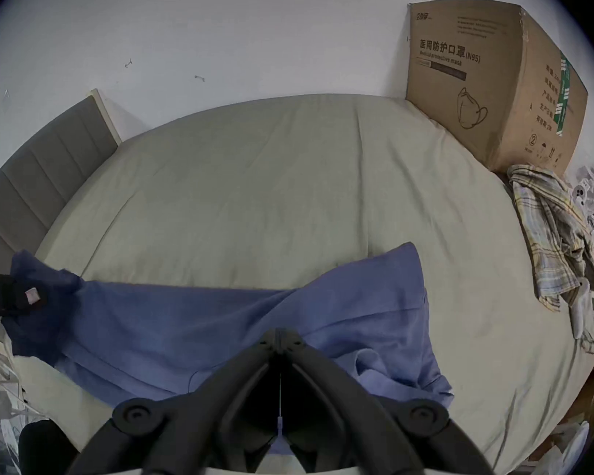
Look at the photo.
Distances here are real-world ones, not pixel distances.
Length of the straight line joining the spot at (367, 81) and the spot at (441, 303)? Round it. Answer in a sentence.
The straight-line distance between the spot at (367, 81) and the spot at (441, 303) is 94 centimeters.
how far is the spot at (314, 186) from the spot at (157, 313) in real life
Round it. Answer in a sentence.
The vector from the spot at (157, 313) to the spot at (314, 186) has a length of 30 centimeters.
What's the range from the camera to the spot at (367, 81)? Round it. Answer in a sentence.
The distance between the lens and the spot at (367, 81) is 72 centimeters.
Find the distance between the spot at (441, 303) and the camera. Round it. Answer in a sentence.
Seen from the camera, the spot at (441, 303) lies at a depth of 20 centimeters.
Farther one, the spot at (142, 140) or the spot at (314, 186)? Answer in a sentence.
Checking the spot at (142, 140) against the spot at (314, 186), the farther from the camera turns out to be the spot at (142, 140).
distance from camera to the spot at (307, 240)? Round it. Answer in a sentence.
The distance from the camera to the spot at (307, 240) comes out to 27 centimeters.
